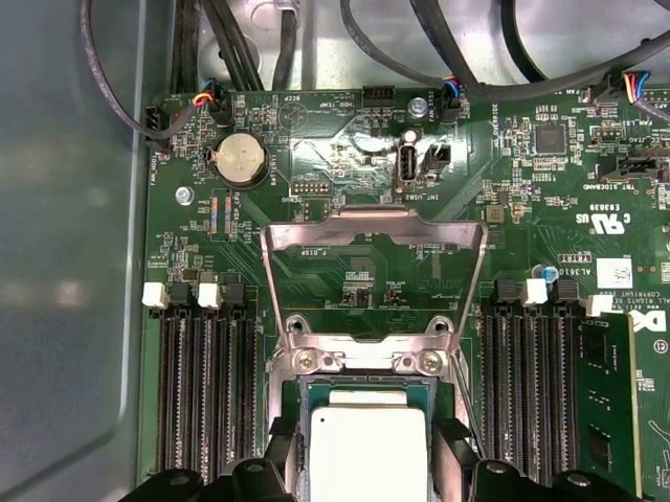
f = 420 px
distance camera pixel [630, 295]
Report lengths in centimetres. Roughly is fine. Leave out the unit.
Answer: 16
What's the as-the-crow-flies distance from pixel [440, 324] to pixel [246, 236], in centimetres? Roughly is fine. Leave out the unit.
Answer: 8
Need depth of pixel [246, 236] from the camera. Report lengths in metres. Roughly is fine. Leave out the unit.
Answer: 0.17
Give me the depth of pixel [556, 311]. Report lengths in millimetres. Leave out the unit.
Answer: 145
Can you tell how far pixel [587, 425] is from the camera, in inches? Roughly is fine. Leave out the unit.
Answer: 6
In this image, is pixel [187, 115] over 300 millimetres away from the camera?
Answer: no
